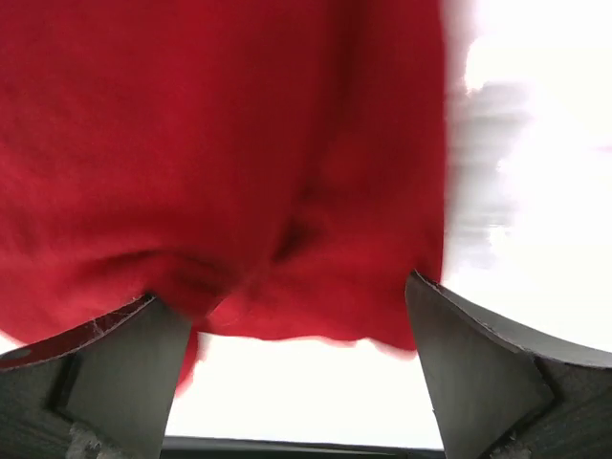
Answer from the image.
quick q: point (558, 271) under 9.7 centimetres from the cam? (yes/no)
No
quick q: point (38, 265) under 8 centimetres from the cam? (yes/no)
No
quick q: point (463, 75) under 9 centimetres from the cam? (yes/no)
No
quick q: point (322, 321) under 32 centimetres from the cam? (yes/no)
Yes
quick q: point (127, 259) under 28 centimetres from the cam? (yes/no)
Yes
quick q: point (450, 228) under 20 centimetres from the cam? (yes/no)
Yes
